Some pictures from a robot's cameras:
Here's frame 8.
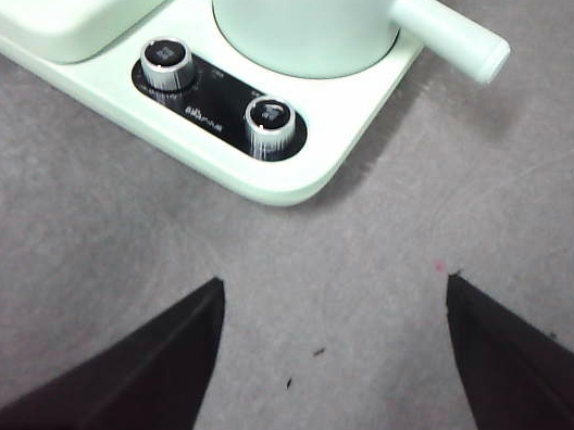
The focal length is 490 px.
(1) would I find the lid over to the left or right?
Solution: left
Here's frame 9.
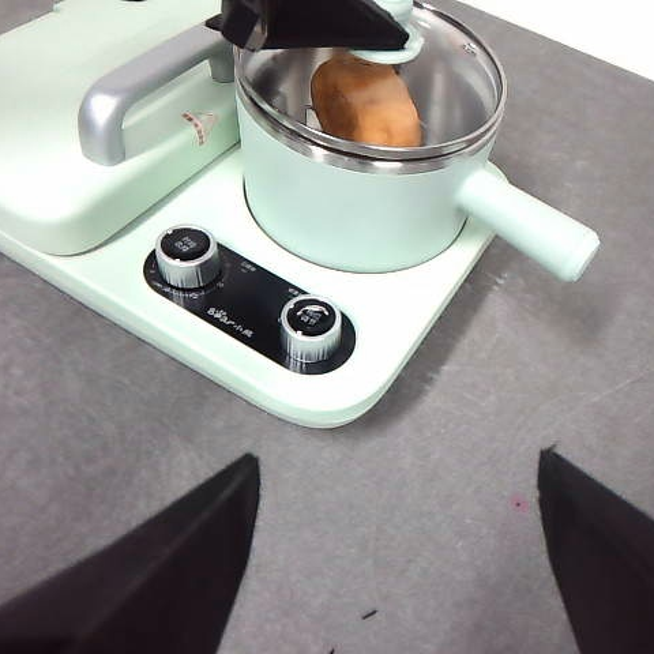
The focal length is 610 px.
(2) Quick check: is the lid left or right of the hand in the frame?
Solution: right
